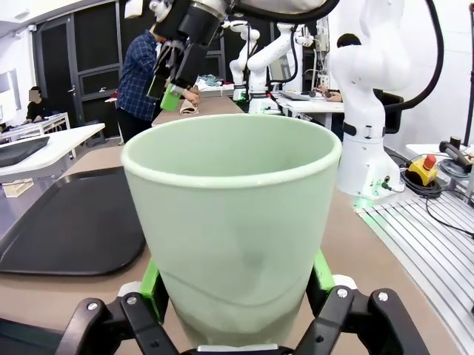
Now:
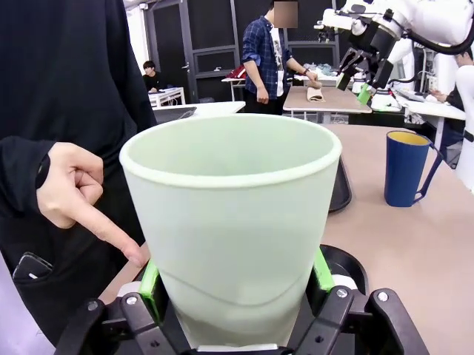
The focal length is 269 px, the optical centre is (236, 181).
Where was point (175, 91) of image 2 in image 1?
[59, 117]
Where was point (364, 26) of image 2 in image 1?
[168, 7]
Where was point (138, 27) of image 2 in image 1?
[25, 51]
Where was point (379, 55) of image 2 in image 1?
[188, 44]
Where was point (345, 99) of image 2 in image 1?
[222, 108]
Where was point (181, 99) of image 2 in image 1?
[66, 124]
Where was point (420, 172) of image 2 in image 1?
hidden
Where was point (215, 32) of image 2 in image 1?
[99, 51]
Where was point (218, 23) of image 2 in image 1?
[103, 41]
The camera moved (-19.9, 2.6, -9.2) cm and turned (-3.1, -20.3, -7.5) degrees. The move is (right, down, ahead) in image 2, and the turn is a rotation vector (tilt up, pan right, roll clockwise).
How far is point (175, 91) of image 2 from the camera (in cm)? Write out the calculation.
Same point in image 1: (59, 117)
Lens distortion: too large to triangulate
Depth by eye ≈ 398.6 cm
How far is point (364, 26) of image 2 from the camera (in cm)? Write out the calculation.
Same point in image 1: (168, 7)
Lens distortion: too large to triangulate
Depth by eye ≈ 41.8 cm
